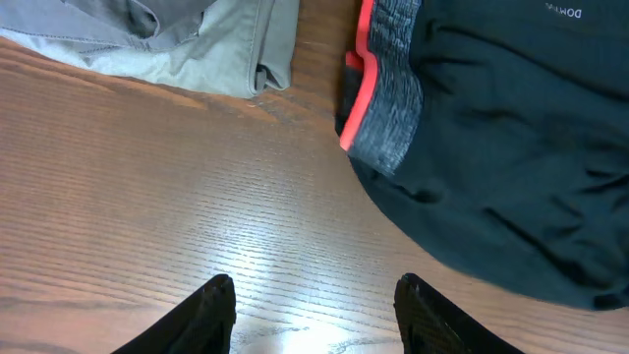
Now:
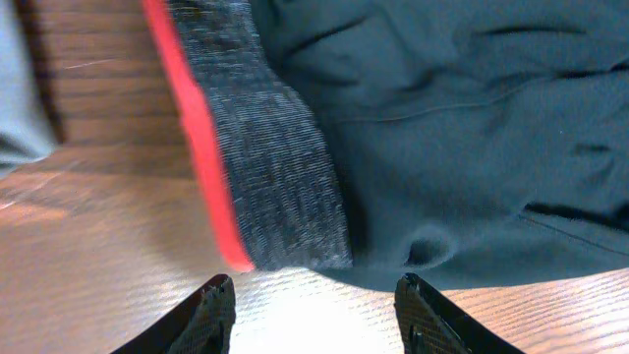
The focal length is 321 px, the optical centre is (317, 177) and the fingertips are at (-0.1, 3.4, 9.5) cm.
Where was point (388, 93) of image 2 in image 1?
[468, 109]
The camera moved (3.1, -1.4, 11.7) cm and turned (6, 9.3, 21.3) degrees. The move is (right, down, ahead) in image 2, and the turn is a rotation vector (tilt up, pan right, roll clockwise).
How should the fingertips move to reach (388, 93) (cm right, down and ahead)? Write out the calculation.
In image 1: (468, 109)
Lens distortion: too large to triangulate
Depth by eye ~ 19.0 cm
Right of the camera = (x - centre x) * depth / focal length = (388 - 317) * 19.0 / 321 = 4.2 cm
Down from the camera = (y - centre y) * depth / focal length = (93 - 177) * 19.0 / 321 = -5.0 cm
From the fingertips = (right, down, depth) - fingertips = (4.2, -5.0, 19.0) - (-0.1, 3.4, 9.5) = (4.3, -8.4, 9.5) cm
Would closing now pinch that exact spot? no
